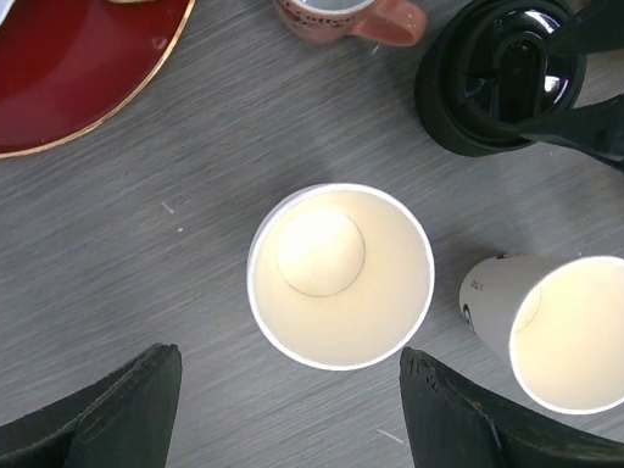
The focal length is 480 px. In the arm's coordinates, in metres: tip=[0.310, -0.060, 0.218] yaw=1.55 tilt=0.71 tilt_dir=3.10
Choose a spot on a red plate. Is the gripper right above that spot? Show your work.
Red plate: at (63, 63)
Going straight down, the gripper lands at: (284, 281)
Error right in the picture ≈ -0.146 m
Error up in the picture ≈ 0.140 m
Picture right, in the arm's axes = (cos(yaw), sin(yaw)) = (cos(1.55), sin(1.55)) = (0.021, 1.000)
Picture up, in the arm's axes = (-sin(yaw), cos(yaw)) = (-1.000, 0.021)
Move = error right × picture right + error up × picture up = -0.146 × (0.021, 1.000) + 0.140 × (-1.000, 0.021) = (-0.143, -0.143) m
Target = tip + move = (0.310, -0.060) + (-0.143, -0.143) = (0.167, -0.203) m
Distance to move = √((-0.143)² + (-0.143)²) = 0.202 m
Lined up (within 0.02 m)? 0.202 ≥ 0.02, so no
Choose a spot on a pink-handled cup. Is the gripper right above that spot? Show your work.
Pink-handled cup: at (397, 23)
Going straight down, the gripper lands at: (284, 281)
Error right in the picture ≈ 0.060 m
Error up in the picture ≈ 0.146 m
Picture right, in the arm's axes = (cos(yaw), sin(yaw)) = (cos(1.55), sin(1.55)) = (0.021, 1.000)
Picture up, in the arm's axes = (-sin(yaw), cos(yaw)) = (-1.000, 0.021)
Move = error right × picture right + error up × picture up = 0.060 × (0.021, 1.000) + 0.146 × (-1.000, 0.021) = (-0.145, 0.063) m
Target = tip + move = (0.310, -0.060) + (-0.145, 0.063) = (0.165, 0.003) m
Distance to move = √((-0.145)² + 0.063²) = 0.158 m
Lined up (within 0.02 m)? 0.158 ≥ 0.02, so no
